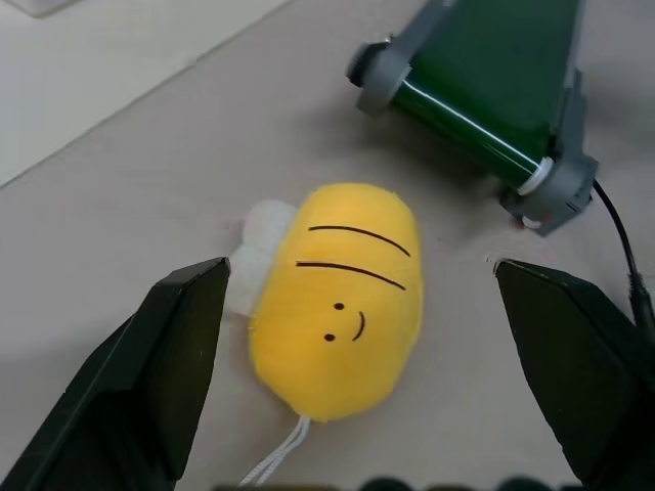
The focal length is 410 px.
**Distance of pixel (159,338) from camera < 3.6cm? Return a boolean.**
False

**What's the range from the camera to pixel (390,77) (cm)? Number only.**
18.6

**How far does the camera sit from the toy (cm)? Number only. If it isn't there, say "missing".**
14.5

